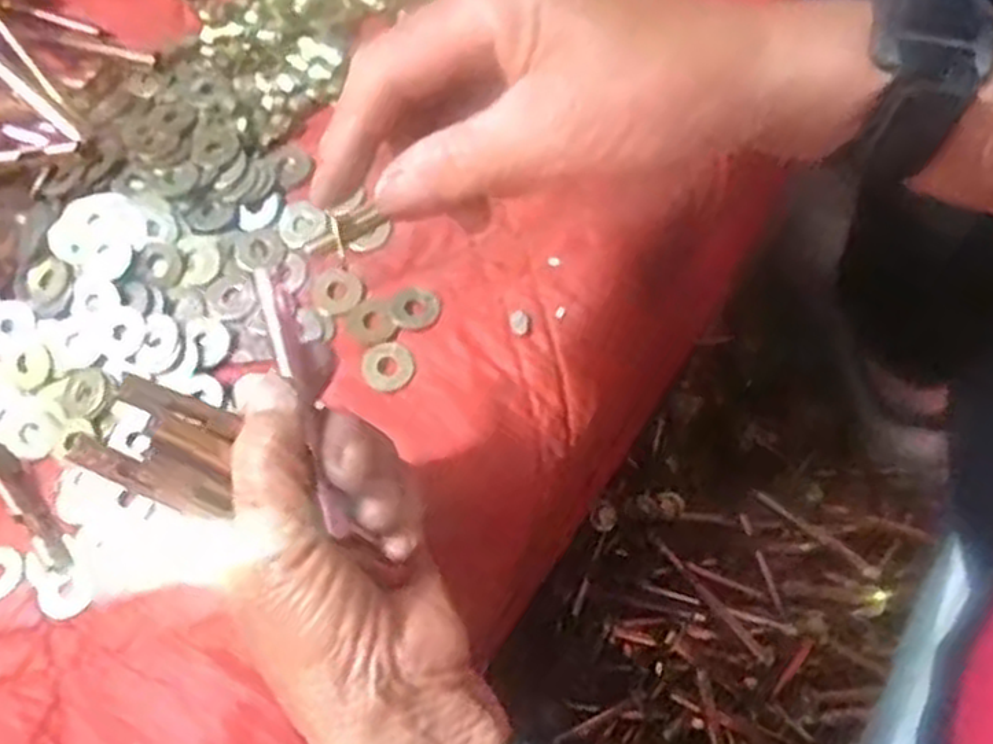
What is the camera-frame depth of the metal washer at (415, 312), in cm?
40.9
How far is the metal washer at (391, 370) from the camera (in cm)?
40.6
